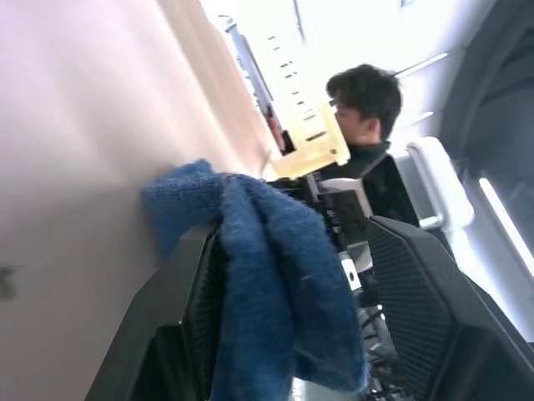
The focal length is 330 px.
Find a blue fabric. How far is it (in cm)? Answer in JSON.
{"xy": [289, 325], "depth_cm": 9.2}
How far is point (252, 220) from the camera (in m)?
0.093
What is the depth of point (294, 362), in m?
0.094
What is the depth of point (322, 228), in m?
0.089
